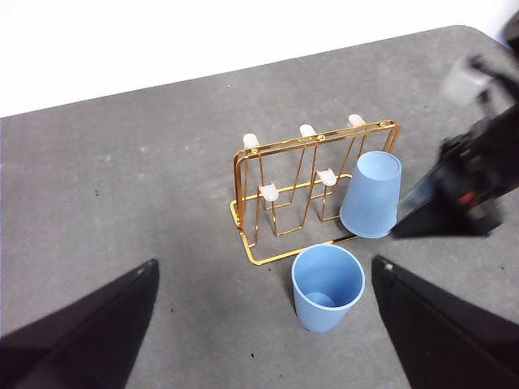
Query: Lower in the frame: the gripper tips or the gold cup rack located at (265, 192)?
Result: In the frame, the gripper tips appear lower than the gold cup rack located at (265, 192).
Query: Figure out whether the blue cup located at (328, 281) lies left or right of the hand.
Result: Easy: right.
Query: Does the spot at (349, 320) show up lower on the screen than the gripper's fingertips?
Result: Yes.
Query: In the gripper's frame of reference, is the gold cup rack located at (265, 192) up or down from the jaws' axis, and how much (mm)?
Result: Move the gripper 85 mm down.
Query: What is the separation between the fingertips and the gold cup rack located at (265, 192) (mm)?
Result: About 324 mm.
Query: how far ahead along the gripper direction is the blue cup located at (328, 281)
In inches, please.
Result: Around 11.7 in forward.
